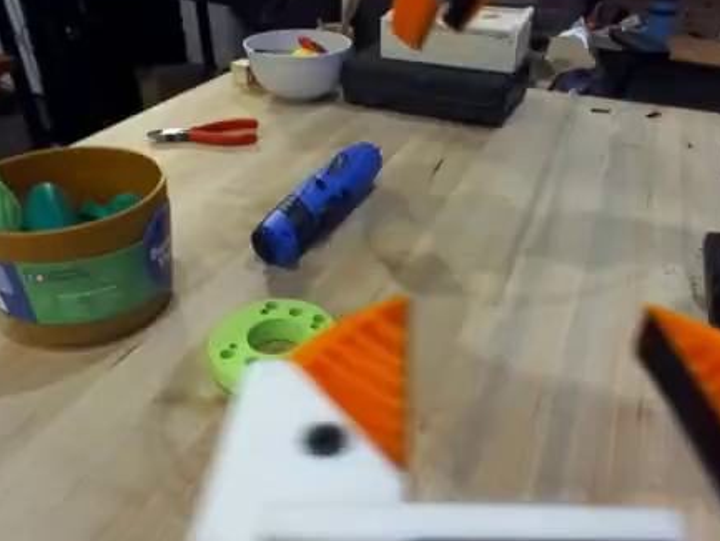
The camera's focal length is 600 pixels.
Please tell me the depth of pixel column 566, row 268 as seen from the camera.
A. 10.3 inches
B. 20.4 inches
B
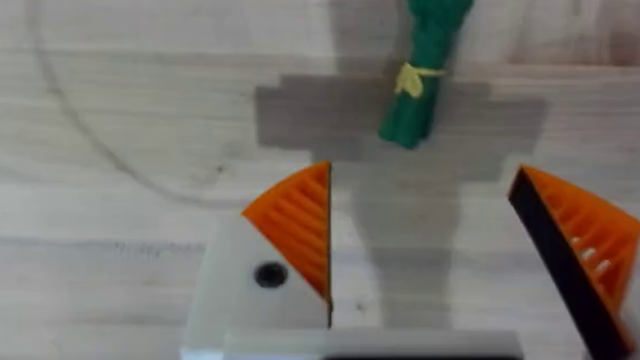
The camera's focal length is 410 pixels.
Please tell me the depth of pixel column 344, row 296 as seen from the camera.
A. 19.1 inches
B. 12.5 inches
B
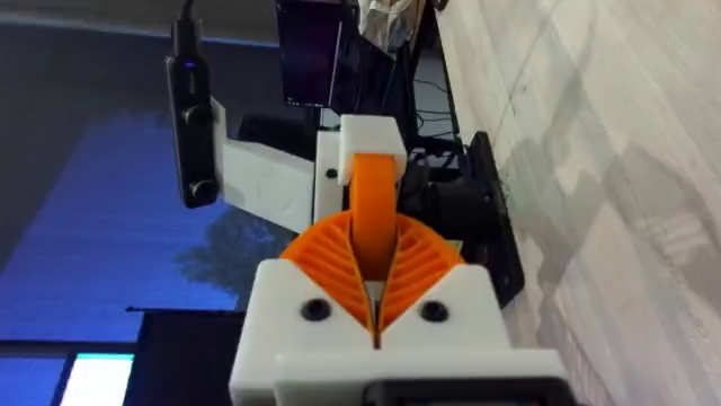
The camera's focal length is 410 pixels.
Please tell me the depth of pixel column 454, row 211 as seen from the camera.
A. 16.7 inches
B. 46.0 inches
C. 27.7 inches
A
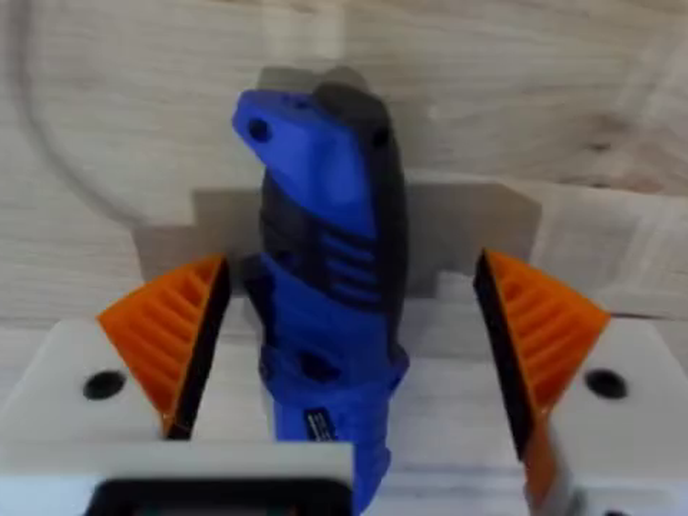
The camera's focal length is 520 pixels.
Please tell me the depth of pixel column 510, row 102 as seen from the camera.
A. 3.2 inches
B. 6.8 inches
B
